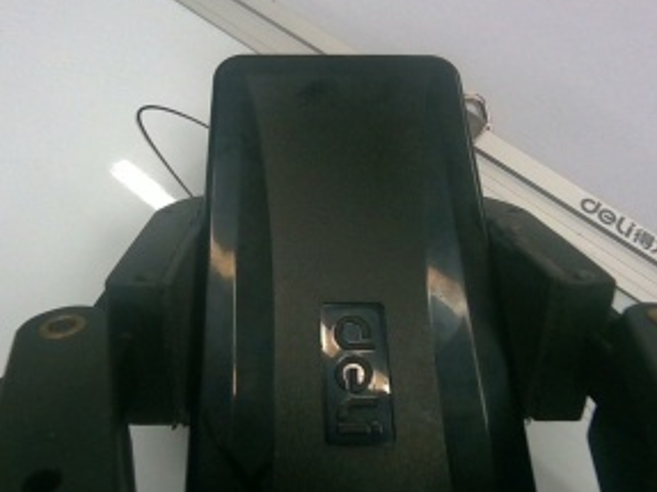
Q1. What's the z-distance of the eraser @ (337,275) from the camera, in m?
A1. The depth is 0.083 m.

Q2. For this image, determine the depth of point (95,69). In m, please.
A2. Approximately 0.126 m.

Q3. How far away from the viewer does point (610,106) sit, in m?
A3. I'd say 0.146 m.

